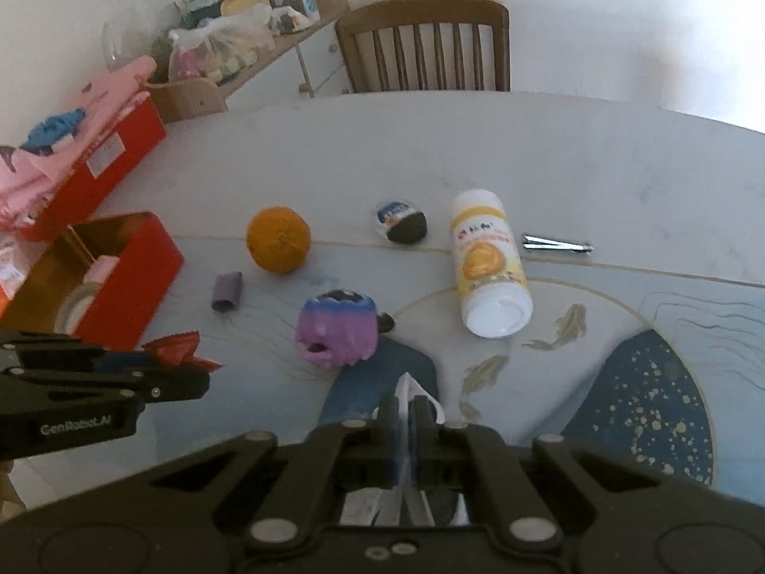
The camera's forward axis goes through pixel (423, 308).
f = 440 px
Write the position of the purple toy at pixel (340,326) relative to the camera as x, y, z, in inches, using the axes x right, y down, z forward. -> [-1.6, 0.6, 10.1]
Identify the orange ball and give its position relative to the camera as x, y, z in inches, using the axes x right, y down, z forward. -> [-3.9, -2.1, 12.8]
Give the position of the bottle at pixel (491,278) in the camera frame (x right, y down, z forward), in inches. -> [1.9, -0.6, 10.2]
